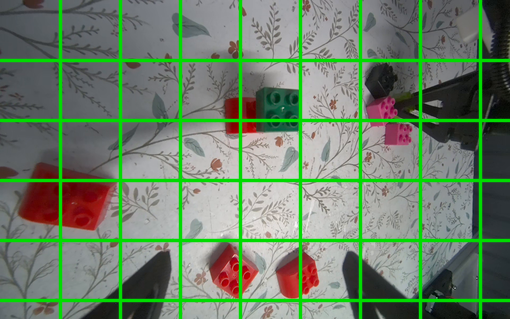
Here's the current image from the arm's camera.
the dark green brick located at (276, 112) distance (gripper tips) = 0.098 m
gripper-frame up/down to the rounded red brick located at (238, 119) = Up: 0.043 m
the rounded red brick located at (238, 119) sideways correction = Left: 0.015 m
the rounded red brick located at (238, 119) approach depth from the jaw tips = 0.104 m
